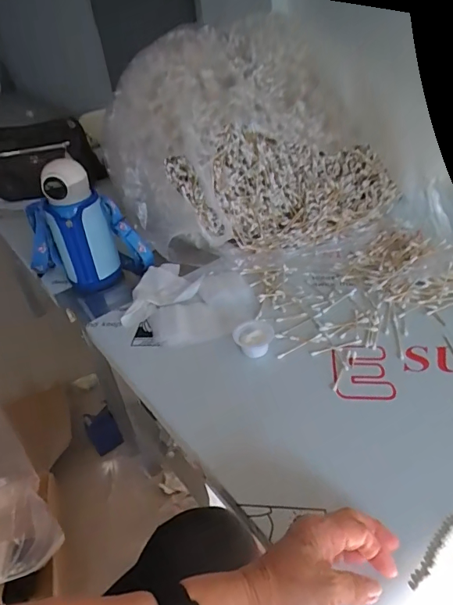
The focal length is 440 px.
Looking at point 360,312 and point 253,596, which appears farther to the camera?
point 360,312

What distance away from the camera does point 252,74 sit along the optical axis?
0.77m

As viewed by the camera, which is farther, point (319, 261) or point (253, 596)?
point (319, 261)

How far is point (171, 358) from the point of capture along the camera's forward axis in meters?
0.62

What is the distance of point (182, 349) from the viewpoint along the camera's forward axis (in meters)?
0.61

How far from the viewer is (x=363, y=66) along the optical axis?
77.9 centimetres

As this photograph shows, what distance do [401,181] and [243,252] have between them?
321 mm

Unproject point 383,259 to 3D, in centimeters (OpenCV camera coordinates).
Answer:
(25.5, -6.9, 71.4)

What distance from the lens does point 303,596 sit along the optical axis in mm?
300

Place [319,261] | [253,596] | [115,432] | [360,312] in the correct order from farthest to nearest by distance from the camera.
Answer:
[115,432]
[319,261]
[360,312]
[253,596]

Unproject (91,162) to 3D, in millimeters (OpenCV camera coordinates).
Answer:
(-333, -347, 1085)

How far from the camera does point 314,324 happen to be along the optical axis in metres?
0.62

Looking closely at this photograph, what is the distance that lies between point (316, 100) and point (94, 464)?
898 mm

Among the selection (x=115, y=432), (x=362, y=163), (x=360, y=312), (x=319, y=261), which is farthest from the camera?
(x=115, y=432)

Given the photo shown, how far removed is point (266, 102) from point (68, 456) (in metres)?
0.86

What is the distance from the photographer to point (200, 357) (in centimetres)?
60.4

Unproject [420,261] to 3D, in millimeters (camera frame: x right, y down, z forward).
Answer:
(299, -63, 675)

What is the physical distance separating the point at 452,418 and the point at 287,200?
0.48m

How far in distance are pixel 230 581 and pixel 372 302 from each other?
44.1 cm

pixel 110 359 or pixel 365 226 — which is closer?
pixel 110 359

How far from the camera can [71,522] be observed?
945 mm

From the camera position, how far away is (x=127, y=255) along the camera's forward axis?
824 millimetres

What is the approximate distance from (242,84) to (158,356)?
49.6 centimetres
